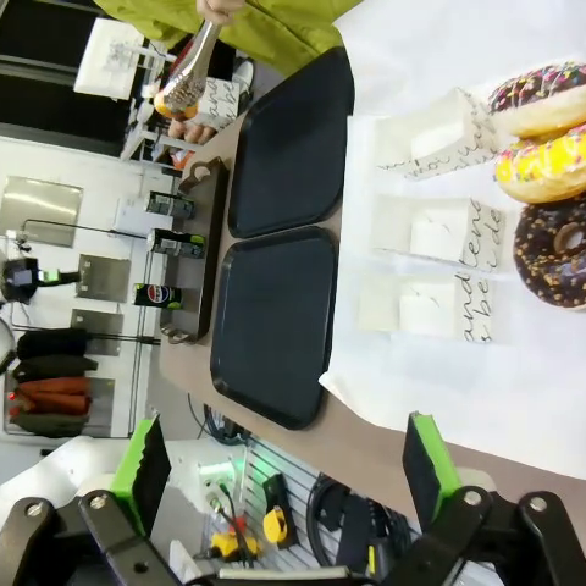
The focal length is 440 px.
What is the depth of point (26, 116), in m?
3.50
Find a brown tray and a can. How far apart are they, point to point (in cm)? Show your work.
Brown tray: at (206, 192), depth ≈ 95.6 cm
Can: at (149, 296), depth ≈ 96.5 cm
Offset in the image plane ≈ 26.5 cm
Depth offset = 96.5 − 95.6 = 0.9 cm
Total distance = √(offset in the image plane² + depth offset²) = √(26.5² + 0.9²) = 26.5 cm
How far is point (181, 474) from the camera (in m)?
0.96
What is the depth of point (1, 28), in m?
3.23
